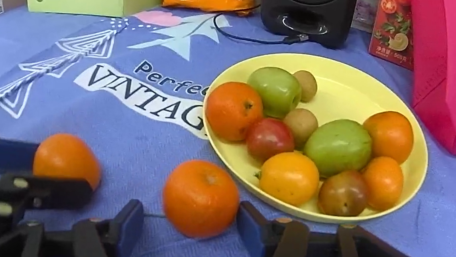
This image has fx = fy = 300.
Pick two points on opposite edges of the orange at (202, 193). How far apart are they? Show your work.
Real size ~ 3.9 cm
Edges: (186, 235), (214, 164)
Apparent size = sqrt((214 - 186)**2 + (235 - 164)**2) = 76 px
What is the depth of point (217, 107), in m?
0.20
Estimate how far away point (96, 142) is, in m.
0.21
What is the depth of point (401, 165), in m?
0.18
